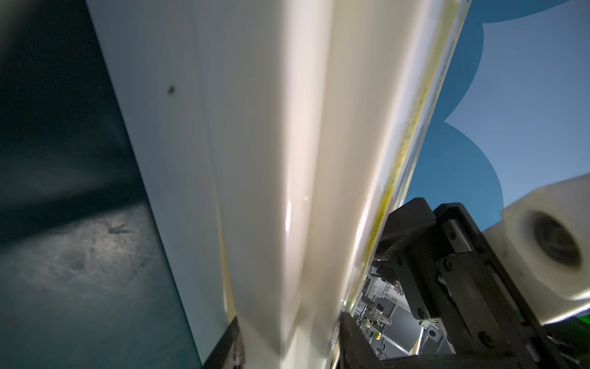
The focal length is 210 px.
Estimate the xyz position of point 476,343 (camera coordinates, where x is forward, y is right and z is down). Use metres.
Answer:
(0.118, 0.106, 0.078)

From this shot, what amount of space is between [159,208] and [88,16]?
6.8cm

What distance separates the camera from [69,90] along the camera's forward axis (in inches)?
2.74

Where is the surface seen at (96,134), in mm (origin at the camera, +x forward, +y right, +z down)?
(79, -74, -22)

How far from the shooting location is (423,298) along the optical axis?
0.502ft

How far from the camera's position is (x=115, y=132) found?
0.271 ft

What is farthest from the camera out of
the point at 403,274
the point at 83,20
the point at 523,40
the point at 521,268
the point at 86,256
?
the point at 523,40

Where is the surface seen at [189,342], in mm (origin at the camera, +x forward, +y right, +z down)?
(165, -82, 108)

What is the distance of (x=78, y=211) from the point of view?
8.2 centimetres

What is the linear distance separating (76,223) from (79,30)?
6.5 centimetres

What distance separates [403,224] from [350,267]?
0.307 feet

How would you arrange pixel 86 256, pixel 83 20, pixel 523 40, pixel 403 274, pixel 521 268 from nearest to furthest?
pixel 83 20
pixel 86 256
pixel 521 268
pixel 403 274
pixel 523 40

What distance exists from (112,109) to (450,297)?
0.210 m

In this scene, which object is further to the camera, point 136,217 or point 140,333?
point 140,333

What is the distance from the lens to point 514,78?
0.470 m

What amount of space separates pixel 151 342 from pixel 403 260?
19.1cm

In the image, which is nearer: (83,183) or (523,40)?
(83,183)

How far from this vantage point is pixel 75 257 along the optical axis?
0.285 feet

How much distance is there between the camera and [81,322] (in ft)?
0.320

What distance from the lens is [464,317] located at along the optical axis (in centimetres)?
12.5

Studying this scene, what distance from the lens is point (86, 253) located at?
90mm

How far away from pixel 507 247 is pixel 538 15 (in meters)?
0.594

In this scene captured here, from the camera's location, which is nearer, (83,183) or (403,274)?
(83,183)
